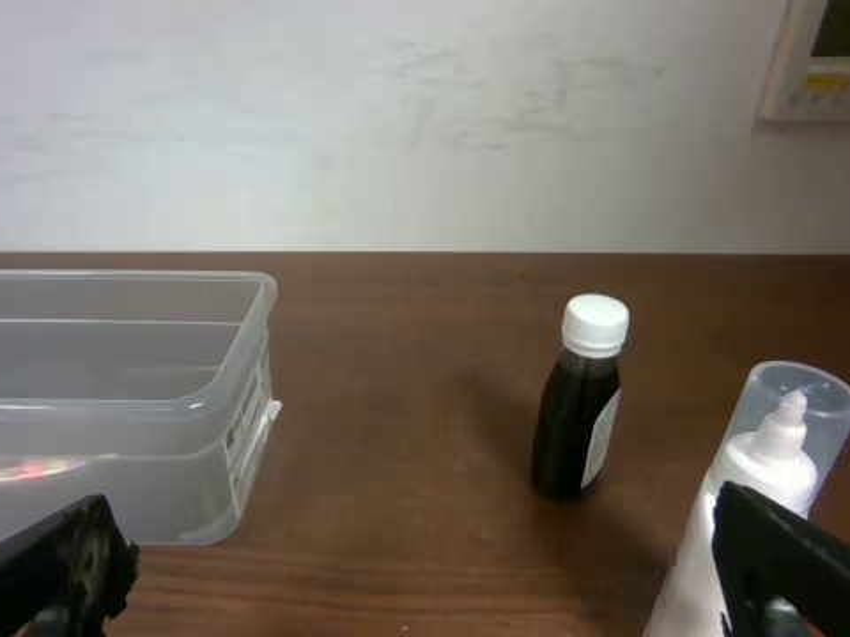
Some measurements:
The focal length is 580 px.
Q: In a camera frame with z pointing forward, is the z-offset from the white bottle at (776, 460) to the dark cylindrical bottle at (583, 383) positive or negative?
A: positive
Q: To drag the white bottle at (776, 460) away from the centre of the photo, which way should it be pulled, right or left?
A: right
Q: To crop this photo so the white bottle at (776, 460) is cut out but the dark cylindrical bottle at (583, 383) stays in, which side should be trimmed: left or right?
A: right
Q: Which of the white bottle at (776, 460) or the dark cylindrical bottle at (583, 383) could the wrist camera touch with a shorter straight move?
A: the white bottle
